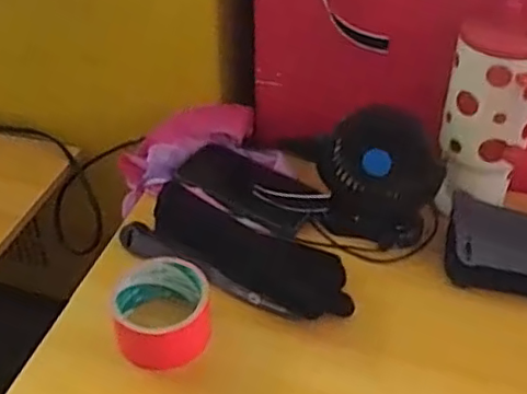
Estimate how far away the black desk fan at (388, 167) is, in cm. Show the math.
Edge pixels: (381, 104), (381, 246)
True span ~ 14.6 cm
Apparent span = 246 - 104 = 142 px
Focal length ~ 660 px
Distance = focal length * true span / apparent span = 660 * 14.6 / 142 = 67.9 cm
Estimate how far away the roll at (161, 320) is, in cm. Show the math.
Edge pixels: (161, 257), (161, 370)
True span ~ 10.0 cm
Apparent span = 370 - 257 = 113 px
Distance = focal length * true span / apparent span = 660 * 10.0 / 113 = 58.4 cm
